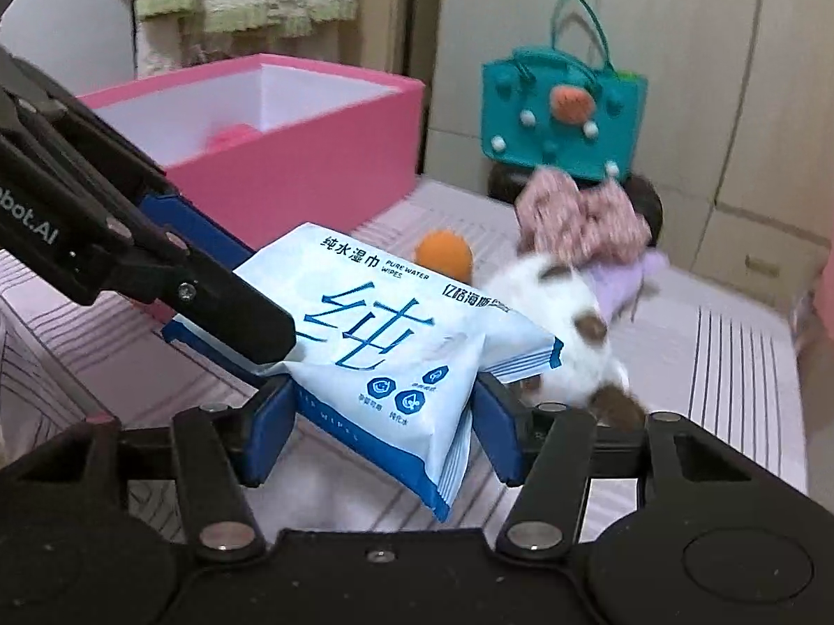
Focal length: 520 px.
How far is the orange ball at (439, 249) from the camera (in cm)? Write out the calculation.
Actual size ≈ 3.9 cm
Edge pixels: (419, 242), (472, 263)
Size in pixels = √((472 − 419)² + (263 − 242)²) = 57 px
Distance = focal length × actual size / size in pixels = 520 × 3.9 / 57 = 35.6 cm
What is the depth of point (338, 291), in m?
0.176
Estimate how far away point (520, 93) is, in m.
0.903
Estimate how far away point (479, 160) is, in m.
1.196
